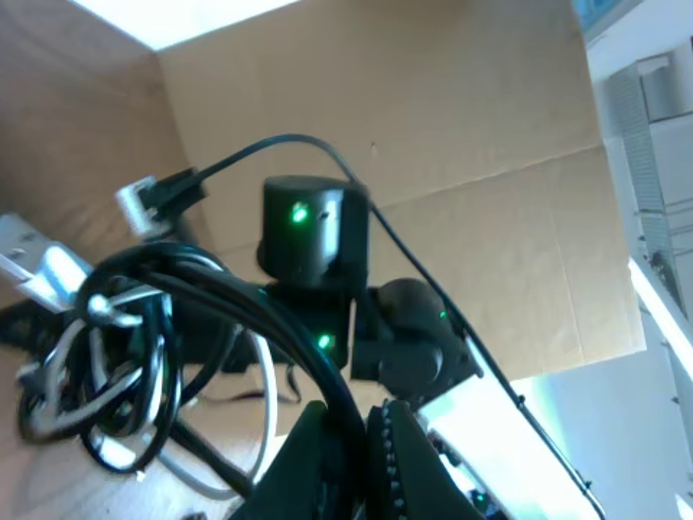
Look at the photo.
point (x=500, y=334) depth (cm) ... 93.8
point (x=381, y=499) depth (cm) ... 6.7
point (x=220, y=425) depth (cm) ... 80.2
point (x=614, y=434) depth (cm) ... 362.6
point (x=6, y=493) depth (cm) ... 40.3
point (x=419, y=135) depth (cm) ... 89.4
